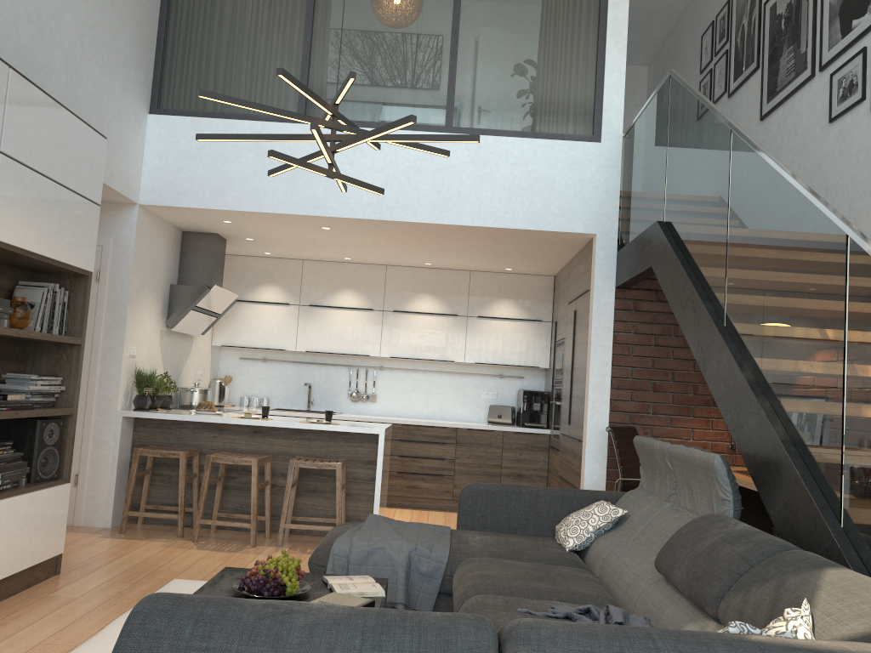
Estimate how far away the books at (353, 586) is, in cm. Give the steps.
Edges: (327, 586), (382, 586)
Physical size ~ 22.0 cm
Apparent size = 382 - 327 = 55 px
Focal length ~ 750 px
Depth = focal length * physical size / apparent size = 750 * 22.0 / 55 = 300.0 cm
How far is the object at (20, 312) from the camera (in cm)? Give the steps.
Edges: (20, 296), (20, 329)
Physical size ~ 16.4 cm
Apparent size = 329 - 296 = 33 px
Depth = focal length * physical size / apparent size = 750 * 16.4 / 33 = 372.7 cm
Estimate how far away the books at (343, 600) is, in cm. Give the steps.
Edges: (316, 598), (374, 605)
Physical size ~ 20.9 cm
Apparent size = sqrt((374 - 316)**2 + (605 - 598)**2) = 58 px
Depth = focal length * physical size / apparent size = 750 * 20.9 / 58 = 270.3 cm
